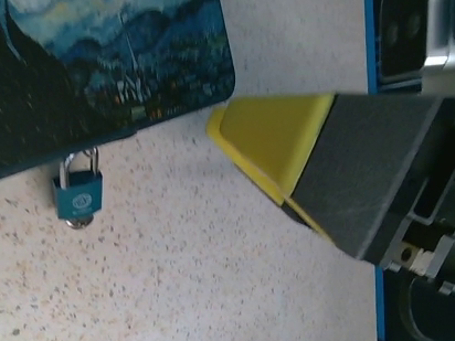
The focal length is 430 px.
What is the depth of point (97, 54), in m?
0.17
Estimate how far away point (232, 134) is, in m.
0.15
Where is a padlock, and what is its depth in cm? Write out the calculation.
Pixel: (78, 189)
Opposite edges: (55, 192), (101, 186)
Span in the image = √((101 − 55)² + (192 − 186)²) = 46 px
Real span ≈ 2.4 cm
Distance from the camera = focal length × real span ÷ span in the image = 430 × 2.4 ÷ 46 = 22.4 cm
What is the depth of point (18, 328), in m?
0.22
